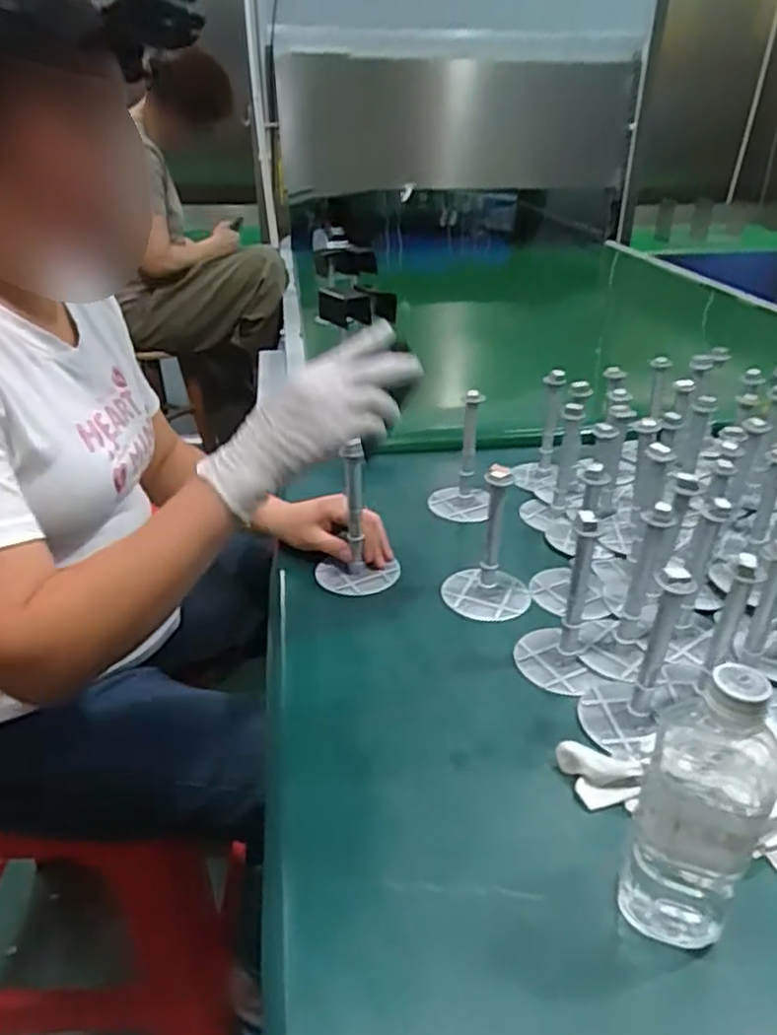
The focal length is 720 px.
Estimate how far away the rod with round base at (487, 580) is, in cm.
74.0
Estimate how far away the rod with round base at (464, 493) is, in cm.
92.1
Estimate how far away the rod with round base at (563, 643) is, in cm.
64.9
